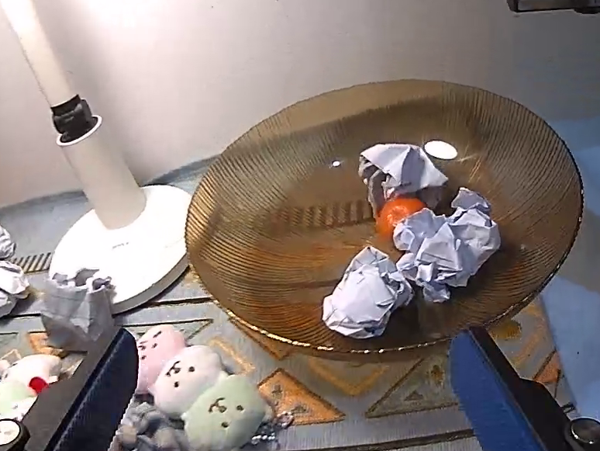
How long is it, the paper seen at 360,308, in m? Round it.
0.05 m end to end.
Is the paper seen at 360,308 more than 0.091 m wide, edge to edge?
nope
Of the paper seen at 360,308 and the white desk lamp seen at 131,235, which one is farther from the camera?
Farther: the white desk lamp
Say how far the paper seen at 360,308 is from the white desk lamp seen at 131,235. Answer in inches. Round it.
About 10 in, straight-line.
